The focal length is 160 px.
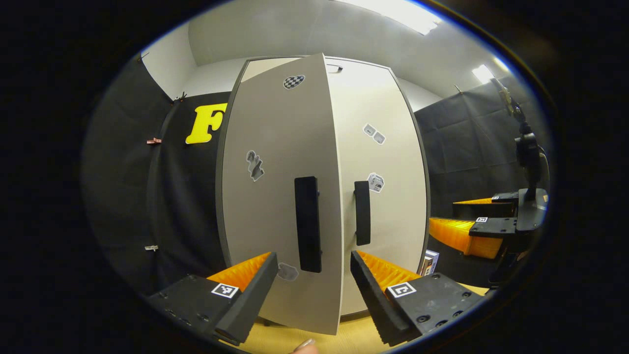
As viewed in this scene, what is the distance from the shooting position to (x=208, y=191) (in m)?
0.694

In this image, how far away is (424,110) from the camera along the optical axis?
3.069ft

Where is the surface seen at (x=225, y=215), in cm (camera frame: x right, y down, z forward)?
(-17.6, 8.3, 27.2)

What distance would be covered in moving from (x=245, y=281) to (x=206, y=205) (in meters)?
0.789

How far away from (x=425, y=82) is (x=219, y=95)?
275.1cm

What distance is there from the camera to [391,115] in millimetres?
318

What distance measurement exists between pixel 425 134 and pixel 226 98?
1.438 m

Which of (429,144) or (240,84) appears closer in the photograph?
(240,84)

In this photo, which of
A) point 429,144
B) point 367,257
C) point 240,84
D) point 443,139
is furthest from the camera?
point 429,144

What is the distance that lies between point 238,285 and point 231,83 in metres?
1.437

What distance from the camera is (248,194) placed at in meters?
0.246

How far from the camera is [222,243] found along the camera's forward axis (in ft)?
0.852

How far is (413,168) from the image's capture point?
301mm

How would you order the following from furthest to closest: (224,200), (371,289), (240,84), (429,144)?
(429,144)
(240,84)
(224,200)
(371,289)

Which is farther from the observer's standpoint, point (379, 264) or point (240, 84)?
point (240, 84)

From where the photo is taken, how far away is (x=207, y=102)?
0.751 m

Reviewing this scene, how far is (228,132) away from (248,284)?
1.085 ft

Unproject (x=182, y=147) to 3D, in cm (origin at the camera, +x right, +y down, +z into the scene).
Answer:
(-76.5, -21.2, 66.7)

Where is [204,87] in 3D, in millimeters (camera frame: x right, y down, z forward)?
(-917, -875, 867)

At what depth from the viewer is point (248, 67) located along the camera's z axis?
1.177 feet

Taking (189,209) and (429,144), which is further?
(429,144)

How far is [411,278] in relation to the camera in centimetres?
7.6

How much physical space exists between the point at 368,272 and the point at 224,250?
29.0 centimetres
